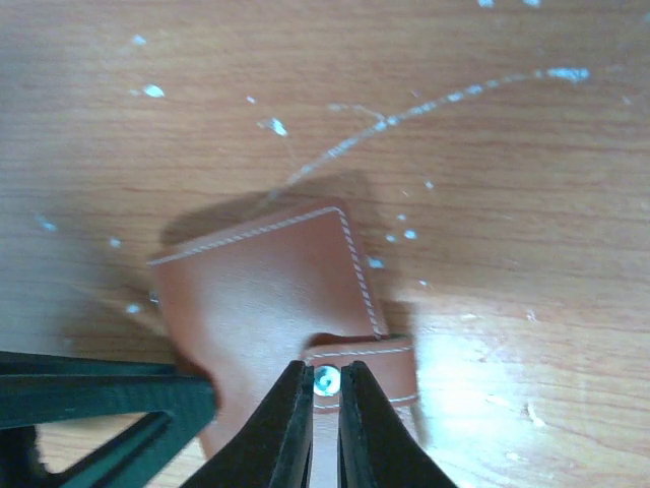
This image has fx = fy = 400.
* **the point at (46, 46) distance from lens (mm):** 150
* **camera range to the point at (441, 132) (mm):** 126
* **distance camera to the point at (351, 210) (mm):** 136
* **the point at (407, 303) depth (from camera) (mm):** 137
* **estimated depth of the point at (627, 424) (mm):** 128
